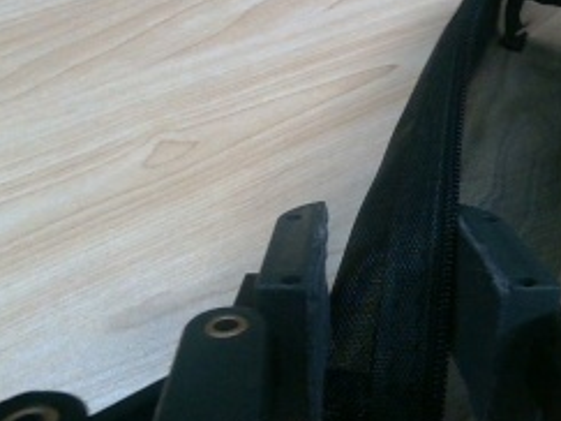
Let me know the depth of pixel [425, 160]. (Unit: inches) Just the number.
3.9
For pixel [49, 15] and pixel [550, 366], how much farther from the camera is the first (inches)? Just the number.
7.0
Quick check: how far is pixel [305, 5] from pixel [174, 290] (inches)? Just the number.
5.9
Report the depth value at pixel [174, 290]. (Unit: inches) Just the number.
6.6
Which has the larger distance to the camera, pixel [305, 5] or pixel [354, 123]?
pixel [305, 5]
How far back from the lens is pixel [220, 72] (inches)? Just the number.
8.7
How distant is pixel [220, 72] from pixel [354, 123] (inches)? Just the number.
2.5
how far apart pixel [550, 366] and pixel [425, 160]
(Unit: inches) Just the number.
1.8
